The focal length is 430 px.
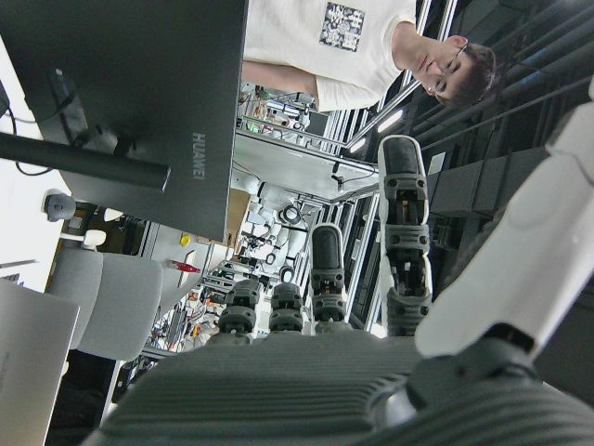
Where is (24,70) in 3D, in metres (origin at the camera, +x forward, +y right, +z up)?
(0.602, -0.385, 0.219)

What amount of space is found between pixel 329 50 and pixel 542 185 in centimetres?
147.6

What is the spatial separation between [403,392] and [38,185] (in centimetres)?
106.7

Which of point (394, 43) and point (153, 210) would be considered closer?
point (153, 210)

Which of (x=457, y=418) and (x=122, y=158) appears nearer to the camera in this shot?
(x=457, y=418)

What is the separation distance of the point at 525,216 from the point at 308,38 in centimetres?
145.9

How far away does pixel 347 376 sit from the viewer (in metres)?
0.100

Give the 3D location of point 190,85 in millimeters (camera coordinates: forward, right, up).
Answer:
(556, -139, 182)

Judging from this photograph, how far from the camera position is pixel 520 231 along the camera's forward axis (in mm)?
94

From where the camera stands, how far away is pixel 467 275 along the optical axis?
0.327 ft

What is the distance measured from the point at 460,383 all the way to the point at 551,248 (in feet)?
0.111

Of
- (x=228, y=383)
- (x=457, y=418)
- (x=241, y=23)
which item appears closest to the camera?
(x=457, y=418)

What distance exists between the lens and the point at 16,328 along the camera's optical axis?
2.554ft

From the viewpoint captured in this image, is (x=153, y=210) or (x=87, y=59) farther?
(x=153, y=210)

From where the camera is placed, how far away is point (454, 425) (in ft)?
0.251

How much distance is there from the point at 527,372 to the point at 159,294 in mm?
2066

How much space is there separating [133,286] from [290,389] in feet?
6.700

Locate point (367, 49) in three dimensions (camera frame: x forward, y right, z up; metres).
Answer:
(1.475, 0.236, 0.605)

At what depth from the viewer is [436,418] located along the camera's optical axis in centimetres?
7.8

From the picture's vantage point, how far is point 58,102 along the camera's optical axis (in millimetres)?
641

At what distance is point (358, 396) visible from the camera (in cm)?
9.3

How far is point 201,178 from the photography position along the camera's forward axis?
73.9 centimetres

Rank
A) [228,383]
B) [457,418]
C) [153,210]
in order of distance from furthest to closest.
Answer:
[153,210] > [228,383] > [457,418]
